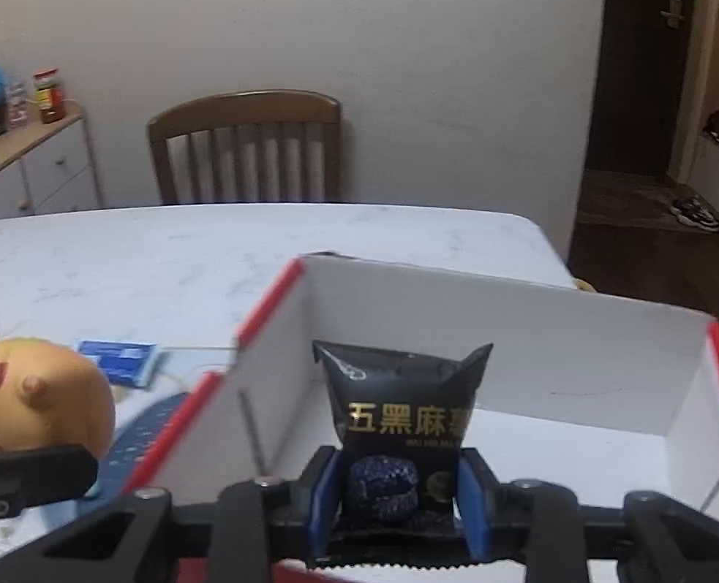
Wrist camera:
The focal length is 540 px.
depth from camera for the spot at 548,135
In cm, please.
approximately 124.5 cm

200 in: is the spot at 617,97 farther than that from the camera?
nope

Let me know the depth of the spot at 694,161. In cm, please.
approximately 255.3 cm

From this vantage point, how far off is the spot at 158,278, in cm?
approximately 55.7 cm

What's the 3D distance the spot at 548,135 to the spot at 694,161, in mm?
approximately 1938 mm

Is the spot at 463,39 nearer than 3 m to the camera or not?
yep

